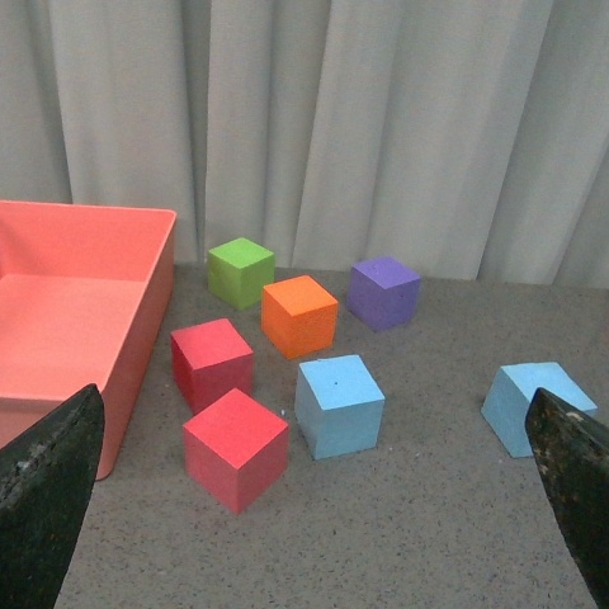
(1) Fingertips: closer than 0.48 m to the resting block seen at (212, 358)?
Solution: yes
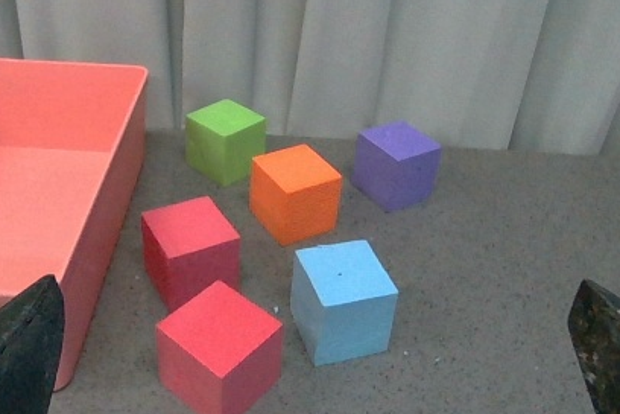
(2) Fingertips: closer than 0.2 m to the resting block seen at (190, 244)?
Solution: no
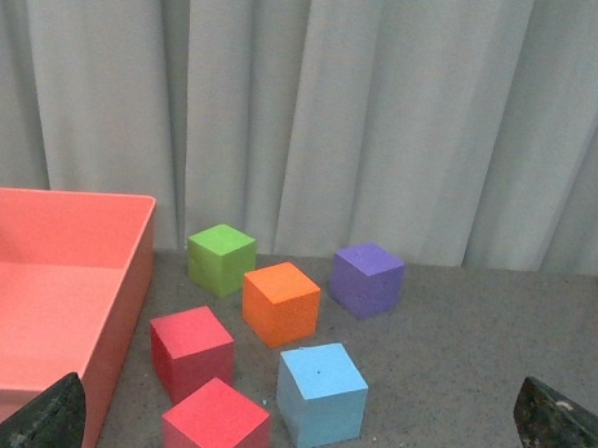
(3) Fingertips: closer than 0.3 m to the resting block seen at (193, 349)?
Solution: no
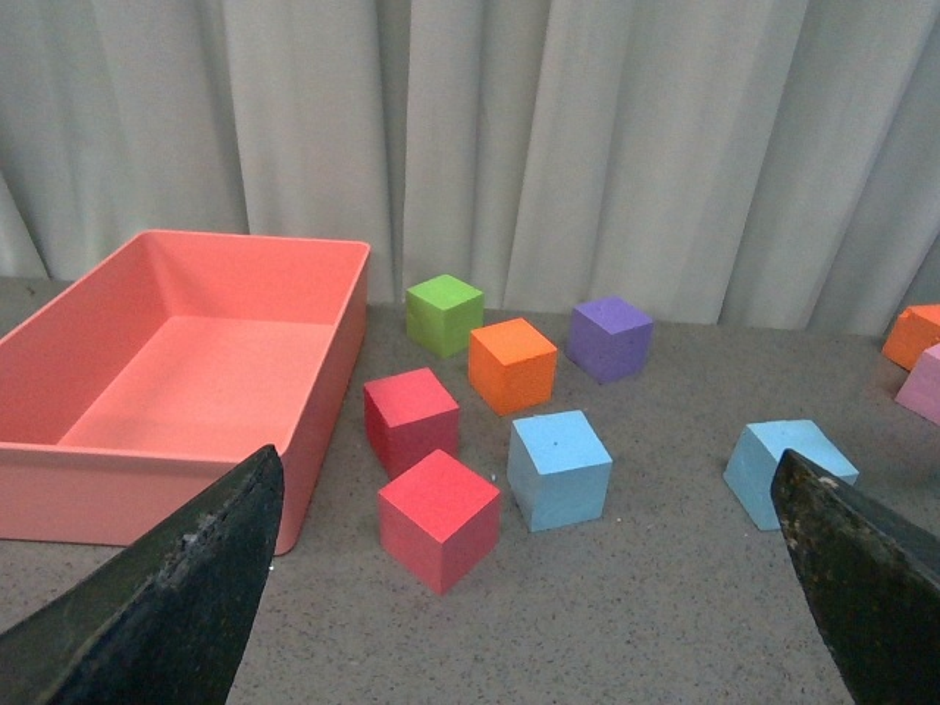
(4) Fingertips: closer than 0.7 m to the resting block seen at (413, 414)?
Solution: yes
